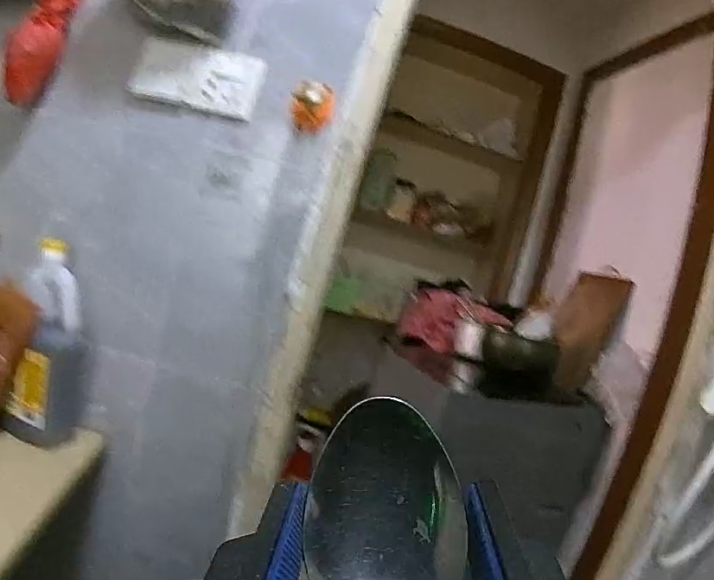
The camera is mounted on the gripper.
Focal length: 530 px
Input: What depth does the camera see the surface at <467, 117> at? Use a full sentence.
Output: In camera coordinates, the surface at <467, 117> has a depth of 2.119m.
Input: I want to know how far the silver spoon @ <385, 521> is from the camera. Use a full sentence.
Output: The distance from the camera to the silver spoon @ <385, 521> is 0.109m.
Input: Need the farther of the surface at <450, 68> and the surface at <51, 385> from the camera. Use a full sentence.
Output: Measured from the camera, the farther of the surface at <450, 68> and the surface at <51, 385> is the surface at <450, 68>.
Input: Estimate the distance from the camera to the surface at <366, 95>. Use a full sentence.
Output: The distance between the lens and the surface at <366, 95> is 0.709m.
